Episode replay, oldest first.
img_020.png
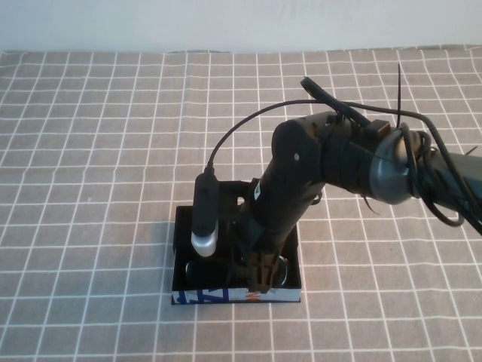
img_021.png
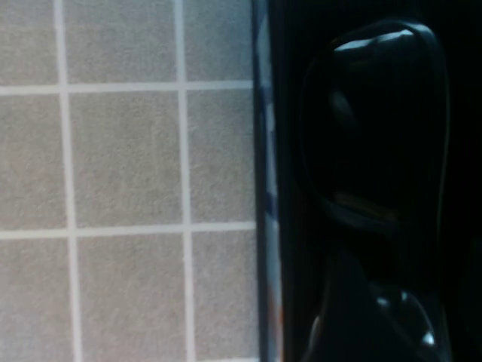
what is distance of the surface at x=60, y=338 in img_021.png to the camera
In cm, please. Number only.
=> 15.7
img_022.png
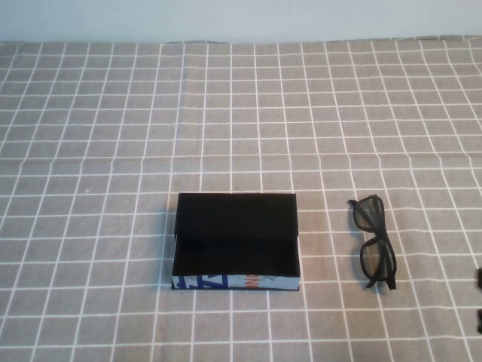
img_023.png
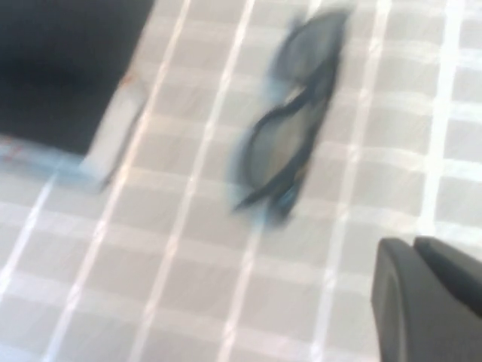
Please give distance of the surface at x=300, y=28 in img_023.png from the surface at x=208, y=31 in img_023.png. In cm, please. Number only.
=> 7.0
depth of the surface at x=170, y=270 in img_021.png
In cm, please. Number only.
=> 15.7
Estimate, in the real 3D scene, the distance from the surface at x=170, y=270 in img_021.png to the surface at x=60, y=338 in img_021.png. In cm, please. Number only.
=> 4.4
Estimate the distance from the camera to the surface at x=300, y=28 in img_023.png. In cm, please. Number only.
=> 34.3
